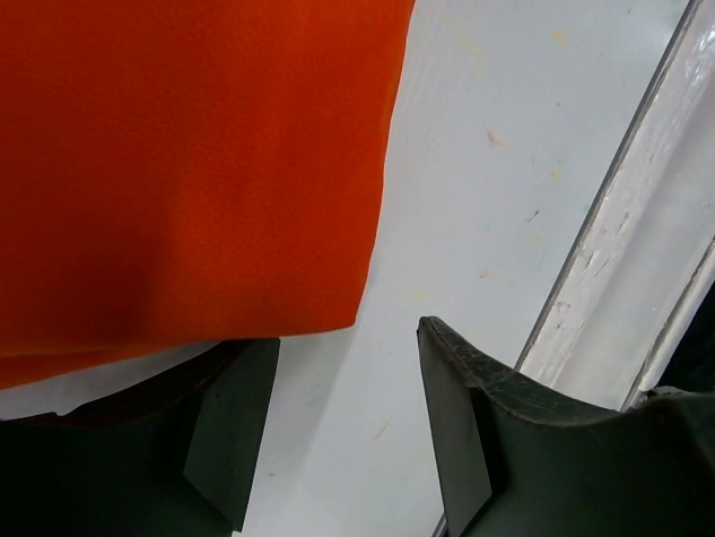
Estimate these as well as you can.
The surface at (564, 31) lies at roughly 19.6 centimeters from the camera.
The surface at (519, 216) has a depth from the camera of 23.4 centimeters.
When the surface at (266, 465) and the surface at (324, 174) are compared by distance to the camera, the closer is the surface at (324, 174).
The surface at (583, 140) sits 24.7 centimeters from the camera.
